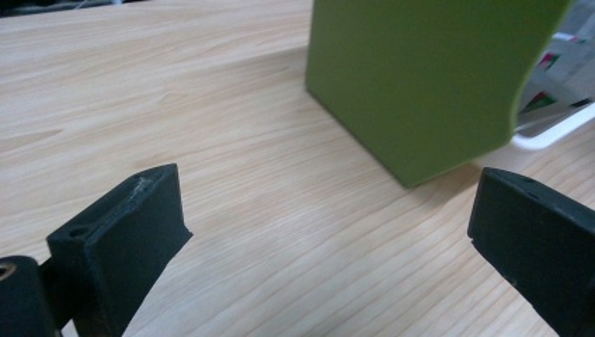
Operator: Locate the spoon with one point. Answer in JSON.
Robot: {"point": null}
Operator: I need the actual distance from the spot at [20, 72] to the green box located at [413, 77], not the on-screen one. (Unit: cm) A rough figure will do. Answer in JSON.
Robot: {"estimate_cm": 29}
